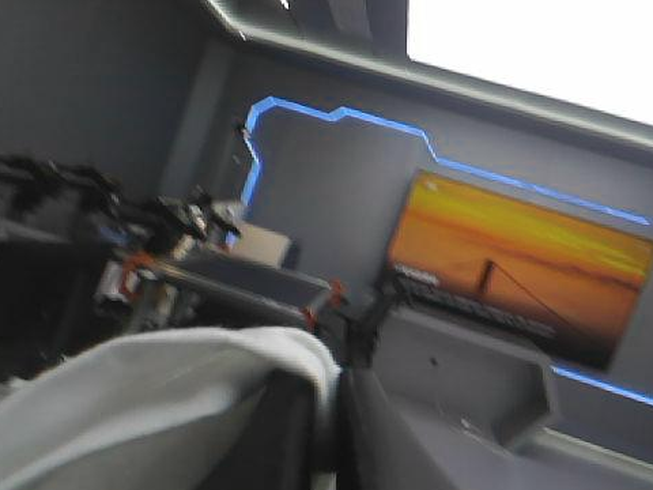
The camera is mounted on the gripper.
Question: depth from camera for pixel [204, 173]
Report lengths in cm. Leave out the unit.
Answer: 494.8

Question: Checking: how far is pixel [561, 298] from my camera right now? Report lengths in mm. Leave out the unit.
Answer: 4507

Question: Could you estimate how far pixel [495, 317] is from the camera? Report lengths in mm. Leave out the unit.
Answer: 4557

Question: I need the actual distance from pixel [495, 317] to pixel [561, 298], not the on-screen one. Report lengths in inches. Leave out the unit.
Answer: 17.3

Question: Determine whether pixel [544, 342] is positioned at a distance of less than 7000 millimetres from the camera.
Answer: Yes.

